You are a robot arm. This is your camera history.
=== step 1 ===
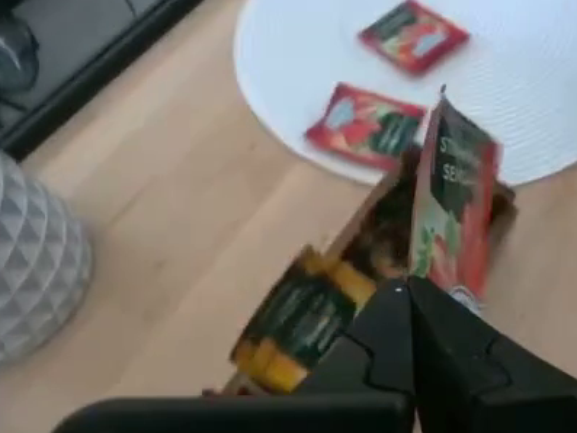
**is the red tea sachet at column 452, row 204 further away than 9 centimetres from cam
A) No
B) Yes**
B

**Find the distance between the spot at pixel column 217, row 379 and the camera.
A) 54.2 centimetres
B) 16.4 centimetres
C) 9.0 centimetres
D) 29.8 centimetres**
D

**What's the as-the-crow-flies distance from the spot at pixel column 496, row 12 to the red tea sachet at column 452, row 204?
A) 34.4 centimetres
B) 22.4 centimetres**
A

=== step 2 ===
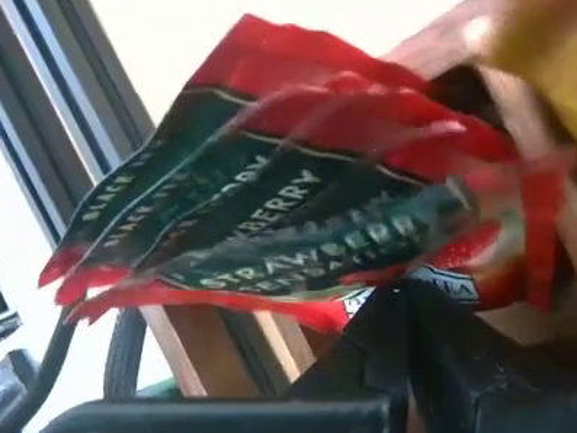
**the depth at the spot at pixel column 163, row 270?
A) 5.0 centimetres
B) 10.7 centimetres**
B

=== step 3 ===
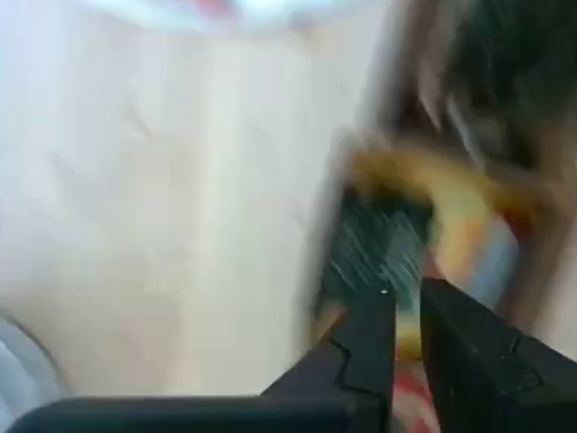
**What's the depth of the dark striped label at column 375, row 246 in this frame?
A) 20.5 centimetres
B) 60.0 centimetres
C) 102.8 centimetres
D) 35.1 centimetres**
A

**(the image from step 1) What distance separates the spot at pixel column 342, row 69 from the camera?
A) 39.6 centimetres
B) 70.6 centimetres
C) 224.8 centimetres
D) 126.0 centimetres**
A

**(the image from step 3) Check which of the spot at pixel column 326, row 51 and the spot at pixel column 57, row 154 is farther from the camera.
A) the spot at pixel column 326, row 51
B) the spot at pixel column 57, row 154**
B

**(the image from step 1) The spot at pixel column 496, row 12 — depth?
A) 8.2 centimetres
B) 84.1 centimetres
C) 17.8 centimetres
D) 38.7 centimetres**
D

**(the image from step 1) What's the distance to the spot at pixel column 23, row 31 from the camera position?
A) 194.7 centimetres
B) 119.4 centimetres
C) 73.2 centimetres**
A

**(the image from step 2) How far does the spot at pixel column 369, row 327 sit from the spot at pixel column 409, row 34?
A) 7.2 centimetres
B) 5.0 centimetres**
A

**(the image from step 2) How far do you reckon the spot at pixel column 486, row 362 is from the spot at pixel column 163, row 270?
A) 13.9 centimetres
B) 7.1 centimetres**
B

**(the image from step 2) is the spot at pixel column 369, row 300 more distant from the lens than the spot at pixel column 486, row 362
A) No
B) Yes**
B

